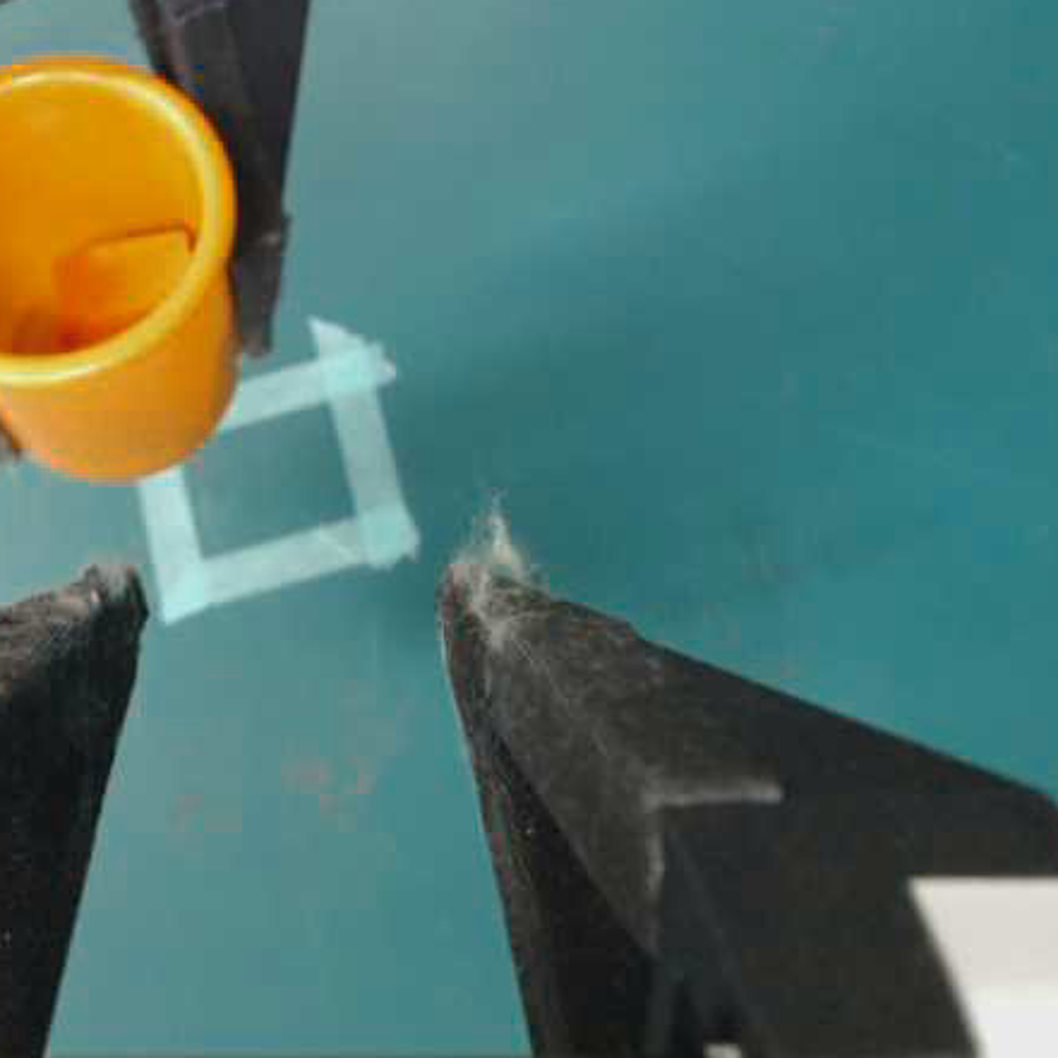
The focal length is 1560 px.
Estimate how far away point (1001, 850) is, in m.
0.081
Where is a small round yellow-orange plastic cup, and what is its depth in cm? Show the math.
Pixel: (49, 236)
Edge pixels: (46, 58), (53, 466)
Apparent span = sqrt((53 - 46)**2 + (466 - 58)**2) = 408 px
Physical span ~ 6.9 cm
Depth = focal length * physical span / apparent span = 1560 * 6.9 / 408 = 26.4 cm
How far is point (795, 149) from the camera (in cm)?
40.7
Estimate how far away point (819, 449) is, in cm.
37.9
